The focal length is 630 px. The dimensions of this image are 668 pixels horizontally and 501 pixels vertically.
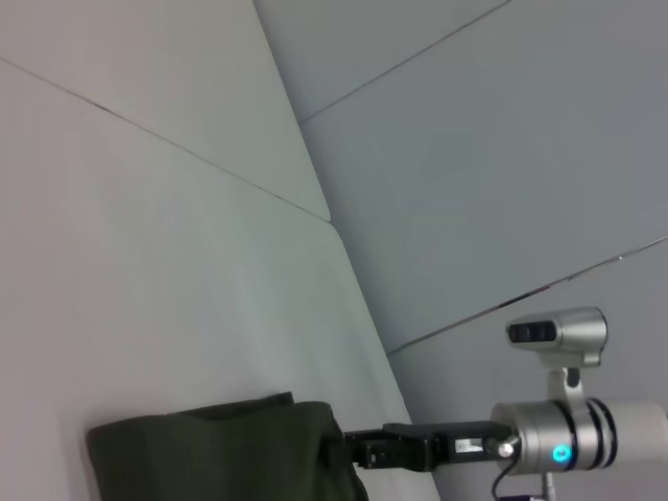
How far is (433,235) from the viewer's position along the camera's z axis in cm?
89.1

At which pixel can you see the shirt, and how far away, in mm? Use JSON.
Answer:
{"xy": [210, 454], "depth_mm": 399}

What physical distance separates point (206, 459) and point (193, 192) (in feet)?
0.832

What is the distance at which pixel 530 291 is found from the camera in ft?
2.731

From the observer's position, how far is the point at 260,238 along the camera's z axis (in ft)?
2.152

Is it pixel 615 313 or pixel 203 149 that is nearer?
pixel 203 149

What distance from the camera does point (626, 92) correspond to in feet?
2.668

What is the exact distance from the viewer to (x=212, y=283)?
522mm

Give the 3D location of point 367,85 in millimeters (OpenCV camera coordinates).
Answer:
(61, -254, 954)

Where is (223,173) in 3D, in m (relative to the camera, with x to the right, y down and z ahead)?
(-0.104, -0.082, 0.643)

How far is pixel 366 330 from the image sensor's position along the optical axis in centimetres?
84.0

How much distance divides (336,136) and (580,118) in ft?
1.120

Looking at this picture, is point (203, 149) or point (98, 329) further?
point (203, 149)

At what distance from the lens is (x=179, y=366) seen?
43.1 cm

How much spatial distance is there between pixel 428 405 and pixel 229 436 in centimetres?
49.3

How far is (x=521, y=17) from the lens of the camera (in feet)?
2.872

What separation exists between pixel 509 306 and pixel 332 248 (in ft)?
0.807

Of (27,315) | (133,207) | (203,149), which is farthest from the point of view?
(203,149)
